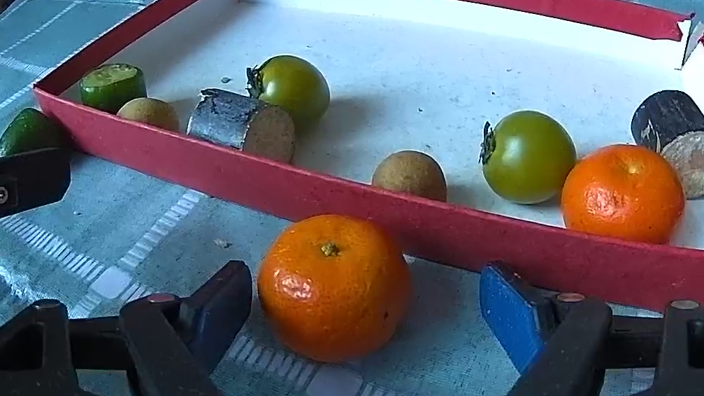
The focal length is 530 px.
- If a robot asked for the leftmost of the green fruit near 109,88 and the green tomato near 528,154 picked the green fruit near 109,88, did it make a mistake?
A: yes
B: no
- B
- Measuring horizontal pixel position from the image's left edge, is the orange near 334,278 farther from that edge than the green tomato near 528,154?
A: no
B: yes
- A
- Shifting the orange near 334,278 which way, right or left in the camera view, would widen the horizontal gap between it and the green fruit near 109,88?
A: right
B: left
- A
